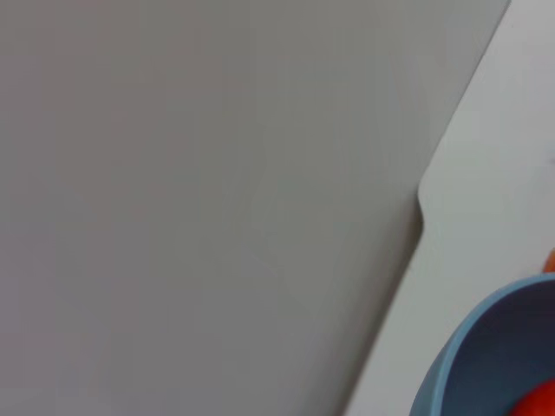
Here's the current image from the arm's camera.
Q1. From where this photo was taken, how far away is pixel (x=134, y=295)? Report lengths in millimeters. Digits only.
A1. 263

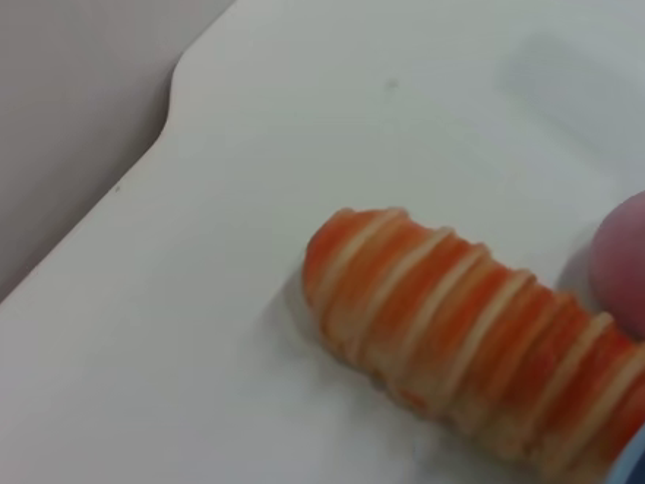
Q2. From where this photo was taken, how far away is pixel (x=170, y=373)? Report lengths in millimeters. Digits only.
A2. 336

